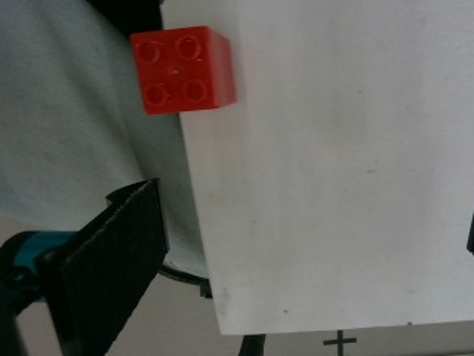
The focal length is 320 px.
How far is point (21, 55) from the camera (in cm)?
21.7
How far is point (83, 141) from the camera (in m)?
0.233
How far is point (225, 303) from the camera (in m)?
0.192
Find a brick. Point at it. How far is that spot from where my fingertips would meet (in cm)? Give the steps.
Where the fingertips would meet: pixel (307, 196), depth ≈ 11.2 cm
Brick: pixel (184, 70), depth ≈ 12.5 cm
Ahead = object depth - fingertip depth = 12.5 - 11.2 = 1.3 cm
Right of the fingertips ≈ -4.7 cm
Down from the fingertips ≈ -4.8 cm
Straight-line distance = sqrt(ahead^2 + right^2 + down^2) = sqrt(1.3^2 + (-4.7)^2 + (-4.8)^2) = 6.8 cm
